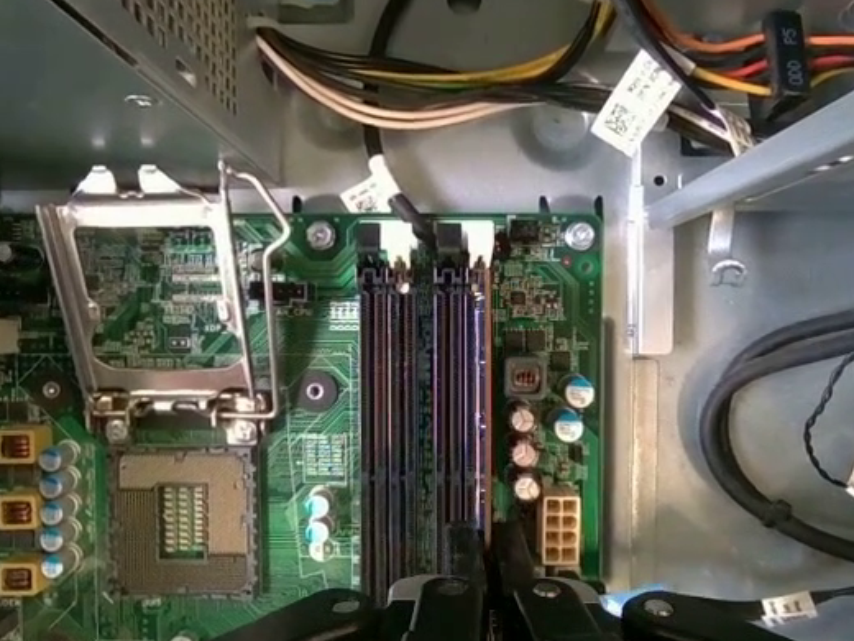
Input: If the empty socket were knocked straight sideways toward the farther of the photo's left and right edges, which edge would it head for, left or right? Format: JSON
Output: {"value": "right"}
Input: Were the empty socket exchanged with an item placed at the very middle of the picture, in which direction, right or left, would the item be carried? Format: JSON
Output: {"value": "left"}
